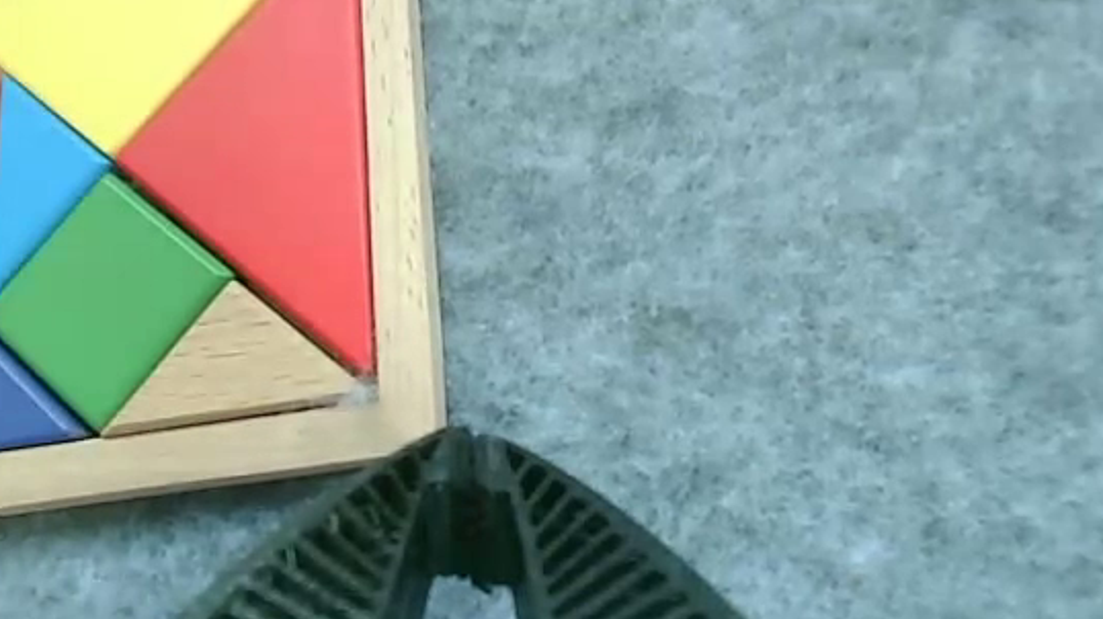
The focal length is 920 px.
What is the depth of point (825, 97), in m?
0.157
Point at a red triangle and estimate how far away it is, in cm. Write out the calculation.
Position in the image: (253, 154)
Edge pixels: (123, 150), (365, 140)
Size in the image = sqrt((365 - 123)**2 + (150 - 140)**2) = 242 px
Actual size ~ 4.5 cm
Depth = focal length * actual size / size in the image = 920 * 4.5 / 242 = 17.1 cm
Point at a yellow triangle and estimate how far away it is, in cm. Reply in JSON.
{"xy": [103, 31], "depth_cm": 17.8}
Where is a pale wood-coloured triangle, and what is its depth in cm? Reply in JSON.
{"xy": [244, 361], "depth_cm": 15.2}
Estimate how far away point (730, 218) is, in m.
0.153
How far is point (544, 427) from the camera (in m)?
0.148
